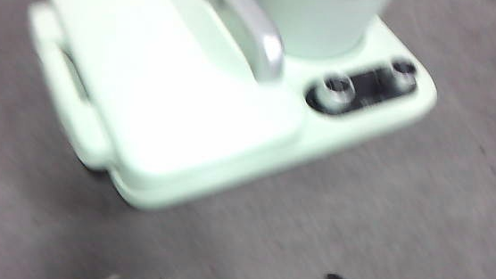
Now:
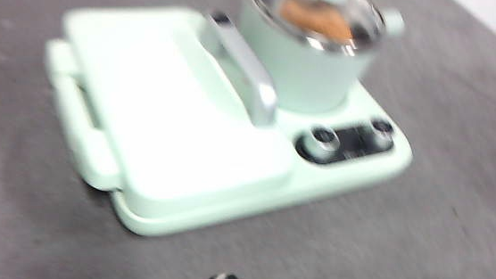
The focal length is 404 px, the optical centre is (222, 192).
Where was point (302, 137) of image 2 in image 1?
[314, 88]
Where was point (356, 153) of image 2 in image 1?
[374, 99]
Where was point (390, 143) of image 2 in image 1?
[412, 85]
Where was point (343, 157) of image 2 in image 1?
[360, 104]
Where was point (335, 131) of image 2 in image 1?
[351, 77]
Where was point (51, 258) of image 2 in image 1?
[54, 239]
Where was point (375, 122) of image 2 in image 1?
[395, 63]
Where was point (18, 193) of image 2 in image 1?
[13, 173]
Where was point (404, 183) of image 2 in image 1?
[427, 124]
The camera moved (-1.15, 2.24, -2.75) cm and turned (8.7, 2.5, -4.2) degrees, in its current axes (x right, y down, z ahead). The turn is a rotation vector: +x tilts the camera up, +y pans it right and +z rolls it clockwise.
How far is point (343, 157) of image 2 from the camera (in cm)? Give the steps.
In image 1: (360, 104)
Lens distortion: small
Corrected for the turn = (360, 104) rotated by (-8.7, -2.5, 4.2) degrees = (342, 177)
Disparity in y = 177 - 157 = 20 px
Pixels from centre = 177 - 192 = -15 px
Depth = (focal length · move down - pixels from centre · move ahead) / disparity = (404 · 2.24 - (-15) · (-2.75)) / 20 = (904.96 - 41.25) / 20 = 863.71 / 20 = 43.2 cm
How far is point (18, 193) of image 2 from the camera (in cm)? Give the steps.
In image 1: (13, 173)
Lens distortion: small
Corrected for the turn = (13, 173) rotated by (-8.7, -2.5, 4.2) degrees = (-10, 218)
Disparity in x = -10 - 18 = -28 px
Pixels from centre = -10 - 222 = -232 px
Depth = (focal length · move right - pixels from centre · move ahead) / disparity = (404 · (-1.15) - (-232) · (-2.75)) / (-28) = (-464.6 - 638) / (-28) = -1102.6 / (-28) = 39.4 cm
